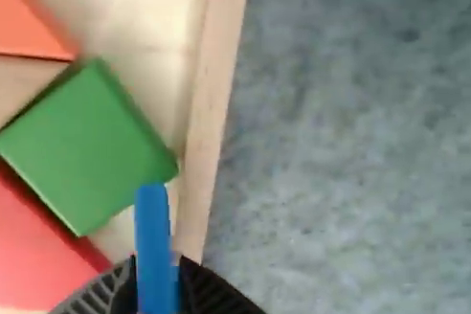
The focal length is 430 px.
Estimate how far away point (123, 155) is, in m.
0.11
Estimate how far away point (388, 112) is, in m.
0.12
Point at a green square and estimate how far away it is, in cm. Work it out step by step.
Position in the image: (83, 148)
Opposite edges: (42, 96), (124, 208)
Span in the image = √((124 − 42)² + (208 − 96)²) = 139 px
Actual span ≈ 3.4 cm
Depth = focal length × actual span / span in the image = 430 × 3.4 / 139 = 10.5 cm
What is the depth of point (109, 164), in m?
0.11
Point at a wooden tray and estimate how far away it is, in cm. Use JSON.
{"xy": [208, 134], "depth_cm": 11.1}
